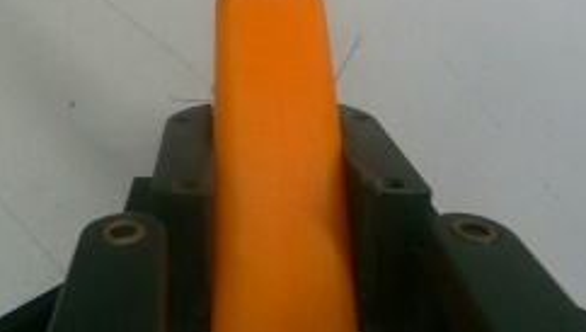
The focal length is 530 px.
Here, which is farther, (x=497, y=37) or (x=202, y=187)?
(x=497, y=37)

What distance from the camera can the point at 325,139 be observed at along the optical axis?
9.3 centimetres

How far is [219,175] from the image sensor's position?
3.50 inches

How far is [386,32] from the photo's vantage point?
0.247 metres

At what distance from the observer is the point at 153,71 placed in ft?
0.709

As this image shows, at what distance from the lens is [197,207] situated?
0.253 ft

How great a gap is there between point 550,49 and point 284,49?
19.9 cm

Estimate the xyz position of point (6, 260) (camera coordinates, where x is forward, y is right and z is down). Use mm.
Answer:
(171, -98, 33)

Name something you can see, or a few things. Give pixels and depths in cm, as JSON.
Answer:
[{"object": "orange brush handle", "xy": [272, 180], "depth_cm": 8.8}]

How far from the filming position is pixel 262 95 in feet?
0.312

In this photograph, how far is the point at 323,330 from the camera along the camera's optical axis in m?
0.079

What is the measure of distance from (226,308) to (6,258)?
0.418 ft

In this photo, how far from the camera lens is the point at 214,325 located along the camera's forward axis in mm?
81

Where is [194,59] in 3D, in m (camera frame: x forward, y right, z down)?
(0.222, -0.043, -0.046)

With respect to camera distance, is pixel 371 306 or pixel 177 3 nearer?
pixel 371 306

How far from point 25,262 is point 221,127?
119mm

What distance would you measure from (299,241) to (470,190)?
0.149m

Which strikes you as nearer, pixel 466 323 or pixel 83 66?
pixel 466 323
